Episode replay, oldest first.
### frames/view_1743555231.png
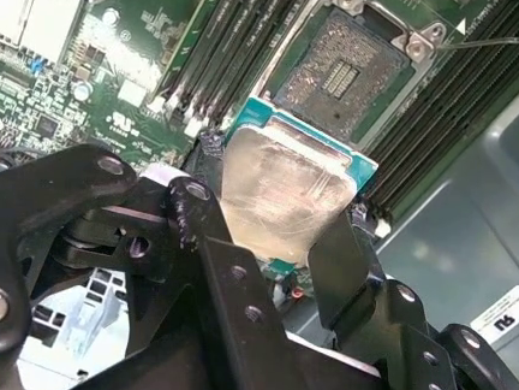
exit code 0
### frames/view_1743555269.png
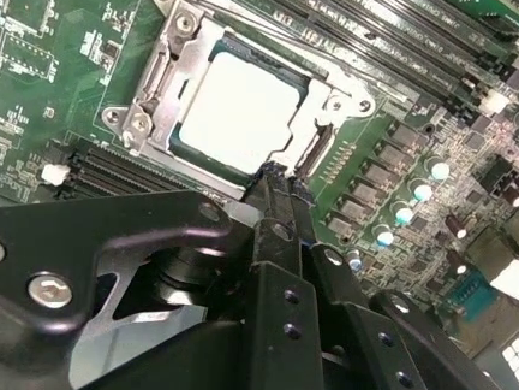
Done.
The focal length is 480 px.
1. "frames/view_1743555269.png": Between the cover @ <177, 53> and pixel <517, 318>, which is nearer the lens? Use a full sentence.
Between pixel <517, 318> and the cover @ <177, 53>, the one closer to the camera is the cover @ <177, 53>.
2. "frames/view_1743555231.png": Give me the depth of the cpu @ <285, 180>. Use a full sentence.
From where the picture was taken, the cpu @ <285, 180> is about 14.4 centimetres away.
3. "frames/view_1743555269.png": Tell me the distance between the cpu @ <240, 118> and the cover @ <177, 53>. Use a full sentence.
The straight-line distance between the cpu @ <240, 118> and the cover @ <177, 53> is 3.6 centimetres.
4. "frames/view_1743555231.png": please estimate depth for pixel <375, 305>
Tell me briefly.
Judging by eye, pixel <375, 305> is 11.6 centimetres from the camera.
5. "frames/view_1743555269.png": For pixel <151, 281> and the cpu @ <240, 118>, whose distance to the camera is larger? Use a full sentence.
Of pixel <151, 281> and the cpu @ <240, 118>, the one farther from the camera is the cpu @ <240, 118>.
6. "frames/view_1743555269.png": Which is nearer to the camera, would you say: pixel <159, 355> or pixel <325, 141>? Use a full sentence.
Between pixel <159, 355> and pixel <325, 141>, the one that comes first in depth is pixel <159, 355>.
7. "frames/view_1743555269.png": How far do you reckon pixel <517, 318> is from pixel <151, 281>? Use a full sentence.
A string stretched from pixel <517, 318> to pixel <151, 281> would measure 19.7 centimetres.
